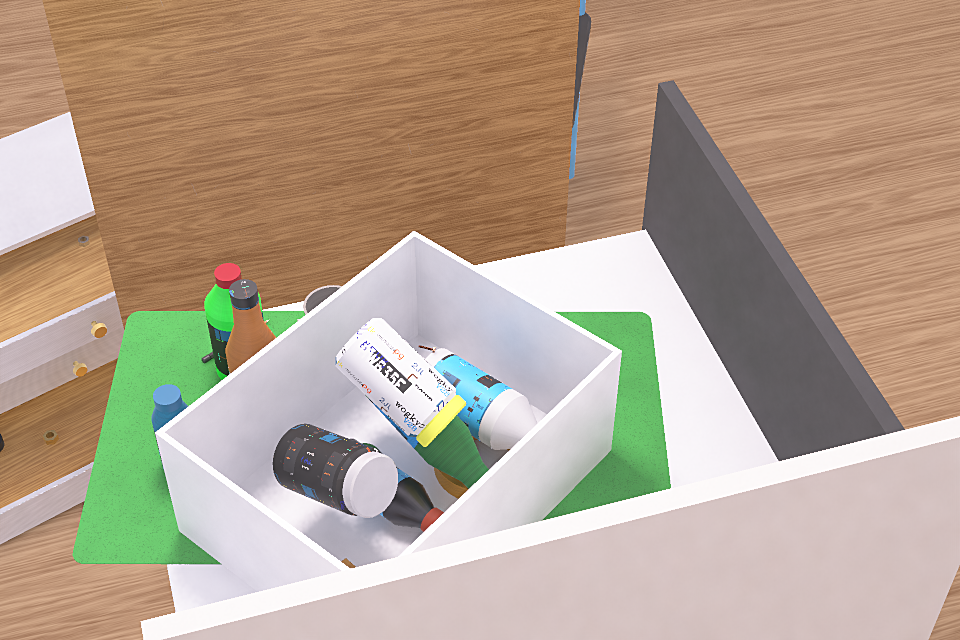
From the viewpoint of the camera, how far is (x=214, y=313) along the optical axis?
168.1cm

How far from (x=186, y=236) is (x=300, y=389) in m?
0.596

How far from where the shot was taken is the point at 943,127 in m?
3.605

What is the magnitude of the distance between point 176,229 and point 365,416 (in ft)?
1.926

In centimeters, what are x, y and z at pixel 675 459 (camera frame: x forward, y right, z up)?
(168.3, 22.7, -16.2)

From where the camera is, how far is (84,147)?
6.566 feet

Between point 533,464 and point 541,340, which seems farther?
point 541,340

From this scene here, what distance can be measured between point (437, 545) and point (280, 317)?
516mm

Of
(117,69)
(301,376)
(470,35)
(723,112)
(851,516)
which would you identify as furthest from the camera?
(723,112)

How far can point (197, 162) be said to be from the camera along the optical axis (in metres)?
2.077

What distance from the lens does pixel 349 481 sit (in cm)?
146.8

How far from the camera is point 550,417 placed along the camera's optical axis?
59.18 inches

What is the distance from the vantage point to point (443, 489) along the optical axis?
1.647 meters

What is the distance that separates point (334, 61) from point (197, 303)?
1.563ft

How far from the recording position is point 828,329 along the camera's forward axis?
1.505 meters

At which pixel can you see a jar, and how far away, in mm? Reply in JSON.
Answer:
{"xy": [399, 381], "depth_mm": 1516}

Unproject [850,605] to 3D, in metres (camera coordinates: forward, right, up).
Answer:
(1.351, 0.345, -0.266)

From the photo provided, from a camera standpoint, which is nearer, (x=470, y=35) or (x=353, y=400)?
(x=353, y=400)
